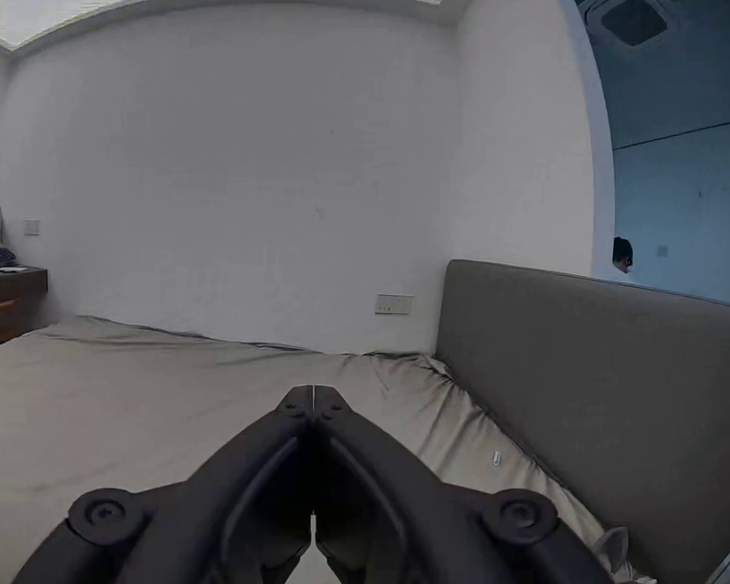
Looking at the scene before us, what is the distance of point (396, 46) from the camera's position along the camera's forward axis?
1.252 metres

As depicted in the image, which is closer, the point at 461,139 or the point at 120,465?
the point at 120,465

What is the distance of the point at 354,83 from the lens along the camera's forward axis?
125.6 cm

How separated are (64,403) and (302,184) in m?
1.273

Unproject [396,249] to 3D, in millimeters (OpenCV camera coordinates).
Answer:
(150, -199, 1425)

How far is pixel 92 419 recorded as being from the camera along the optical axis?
538 mm

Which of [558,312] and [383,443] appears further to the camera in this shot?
[558,312]

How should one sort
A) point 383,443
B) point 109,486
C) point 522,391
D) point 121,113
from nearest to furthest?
point 383,443 < point 109,486 < point 522,391 < point 121,113

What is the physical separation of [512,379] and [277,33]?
186.2cm

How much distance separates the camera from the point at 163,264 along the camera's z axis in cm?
123.7

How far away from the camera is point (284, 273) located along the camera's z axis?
53.20 inches

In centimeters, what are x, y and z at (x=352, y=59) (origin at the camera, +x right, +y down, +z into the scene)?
(-1.6, -116.8, 123.0)

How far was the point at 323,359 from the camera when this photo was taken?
1346 mm

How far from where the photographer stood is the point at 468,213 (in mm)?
1370

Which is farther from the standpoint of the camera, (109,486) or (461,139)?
(461,139)

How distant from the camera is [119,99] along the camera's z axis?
1024 mm

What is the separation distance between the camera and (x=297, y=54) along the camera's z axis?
1178 millimetres

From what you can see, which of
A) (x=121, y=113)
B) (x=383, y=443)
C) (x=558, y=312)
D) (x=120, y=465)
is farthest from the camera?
(x=121, y=113)

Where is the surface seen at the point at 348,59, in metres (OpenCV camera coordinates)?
(-0.037, -1.170, 1.226)

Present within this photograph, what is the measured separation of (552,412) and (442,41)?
1796 millimetres

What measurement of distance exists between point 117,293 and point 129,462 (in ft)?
3.736

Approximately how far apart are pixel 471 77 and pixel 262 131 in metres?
1.092

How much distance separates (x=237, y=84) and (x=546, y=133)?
1.374 metres
